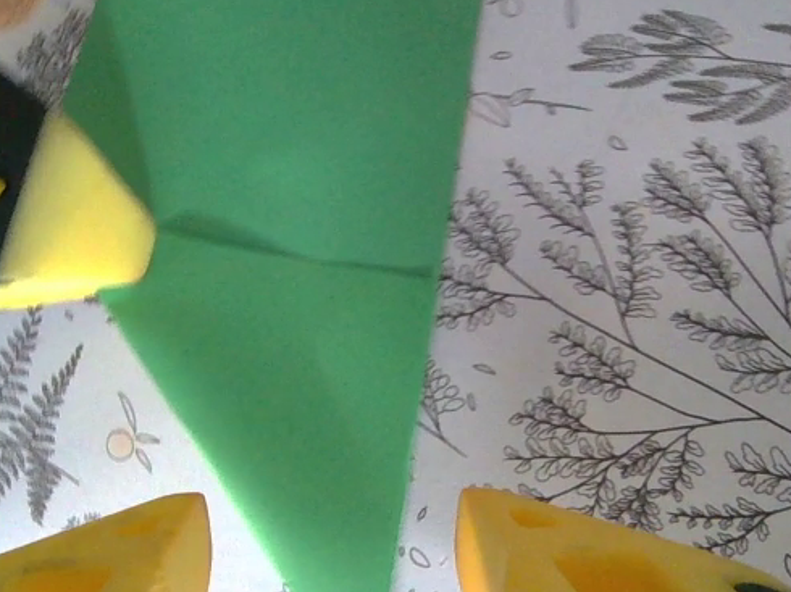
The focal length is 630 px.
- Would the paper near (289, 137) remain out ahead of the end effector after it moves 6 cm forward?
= Yes
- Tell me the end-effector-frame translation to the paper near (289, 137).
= 1.0 cm to the left, 3.6 cm up, 9.7 cm forward
